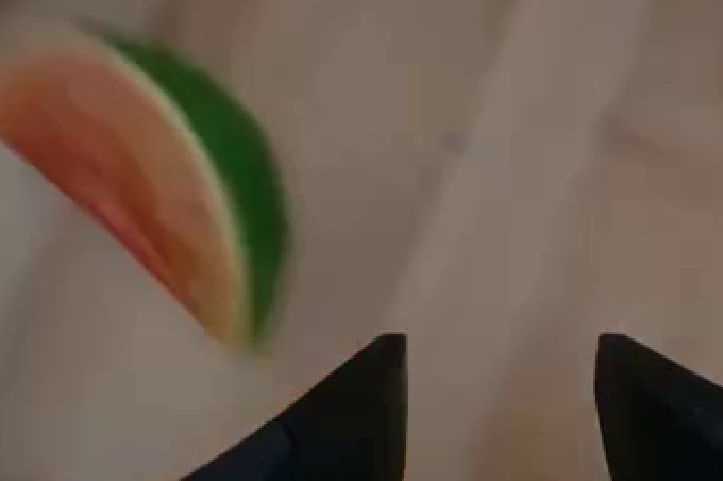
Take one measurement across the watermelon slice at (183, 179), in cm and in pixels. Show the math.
Physical size ≈ 11.4 cm
Edges: (41, 47), (281, 270)
Apparent size = √((281 - 41)² + (270 - 47)²) = 328 px
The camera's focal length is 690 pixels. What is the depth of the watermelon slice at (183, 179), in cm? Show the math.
Distance from the camera = focal length × physical size / apparent size = 690 × 11.4 / 328 = 24.0 cm
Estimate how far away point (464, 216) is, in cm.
25.0
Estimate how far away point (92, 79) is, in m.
0.232
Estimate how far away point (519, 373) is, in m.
0.239
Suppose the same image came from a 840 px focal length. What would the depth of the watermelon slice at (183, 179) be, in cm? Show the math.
Distance from the camera = focal length × physical size / apparent size = 840 × 11.4 / 328 = 29.2 cm
